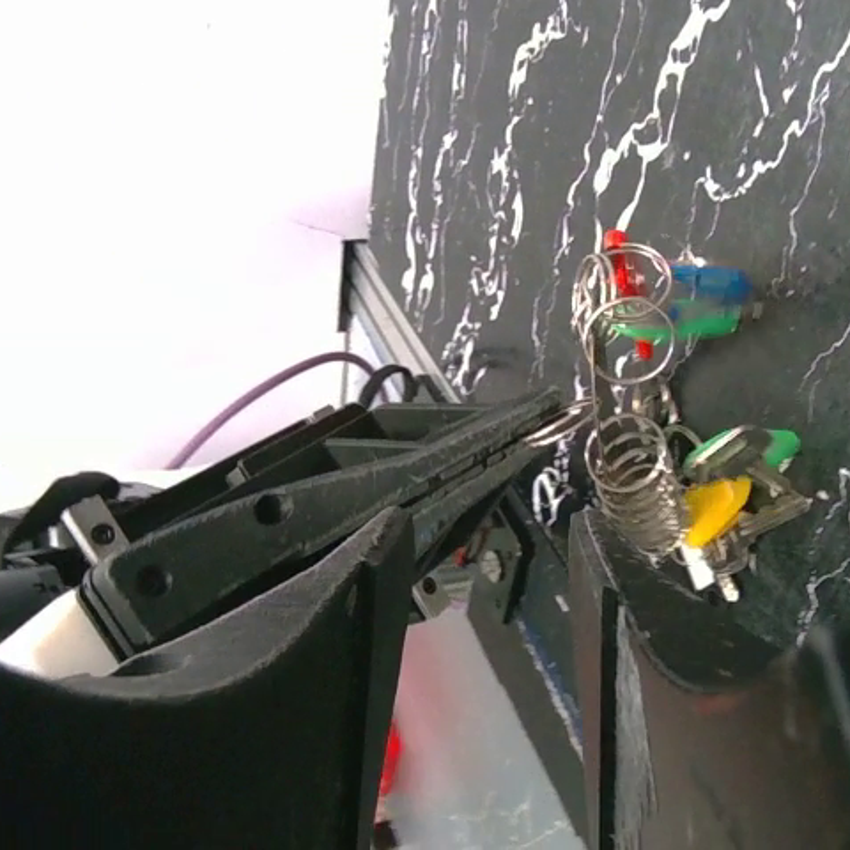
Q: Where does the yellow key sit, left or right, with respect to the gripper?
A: right
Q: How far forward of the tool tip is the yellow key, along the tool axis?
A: about 63 mm
